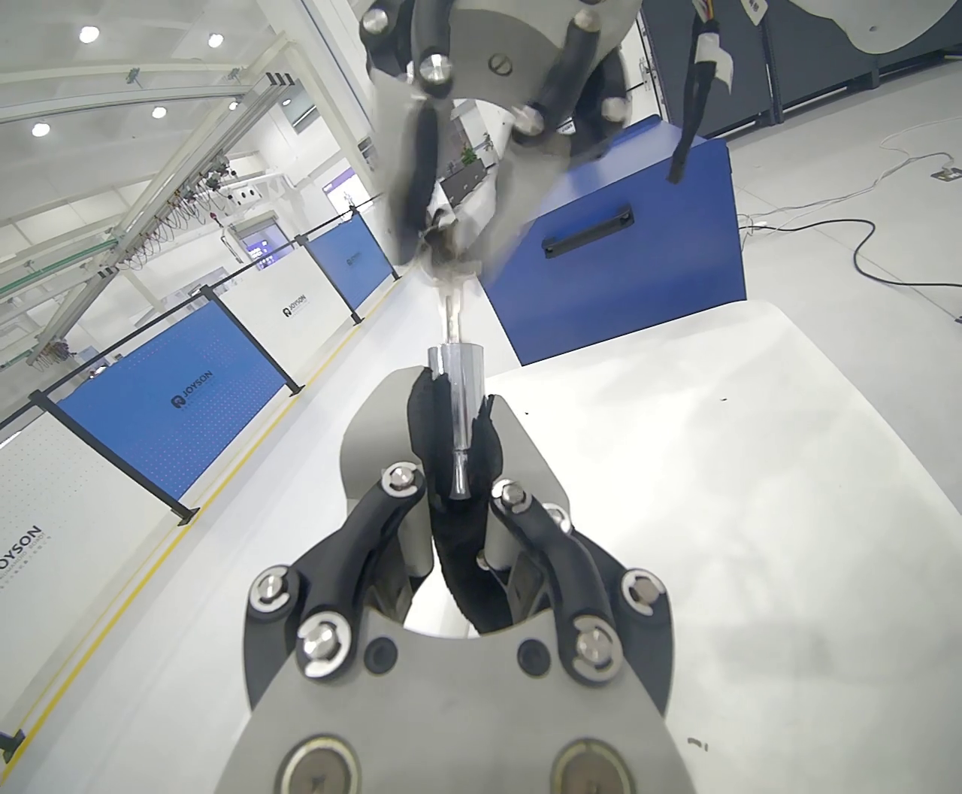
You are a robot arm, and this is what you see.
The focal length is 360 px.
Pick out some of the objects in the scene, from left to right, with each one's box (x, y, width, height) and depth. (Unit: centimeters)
1. blue barrier panel: [59, 303, 225, 196], 258.3 cm
2. white barrier panel: [222, 247, 127, 130], 377.1 cm
3. blue barrier panel: [307, 215, 83, 96], 475.8 cm
4. blue box: [484, 117, 262, 247], 56.9 cm

